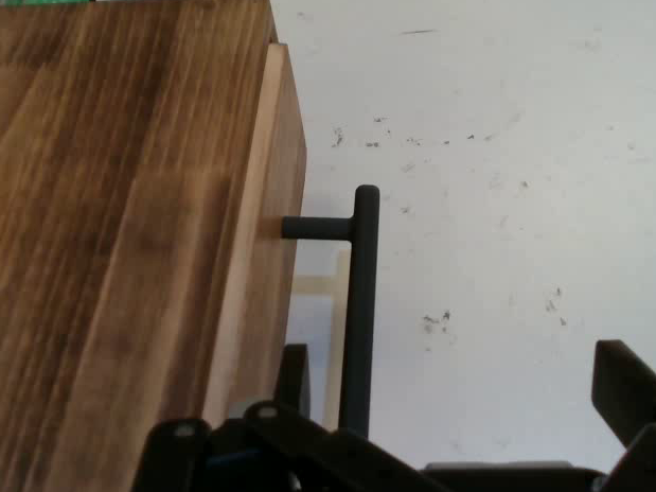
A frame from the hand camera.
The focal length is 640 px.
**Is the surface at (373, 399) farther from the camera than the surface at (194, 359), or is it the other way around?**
The surface at (373, 399).

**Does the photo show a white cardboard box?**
No.

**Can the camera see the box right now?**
Yes.

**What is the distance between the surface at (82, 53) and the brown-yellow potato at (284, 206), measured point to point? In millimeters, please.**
Brown-yellow potato not visible.

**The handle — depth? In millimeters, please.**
337 millimetres.

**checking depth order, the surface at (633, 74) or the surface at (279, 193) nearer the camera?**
The surface at (279, 193).

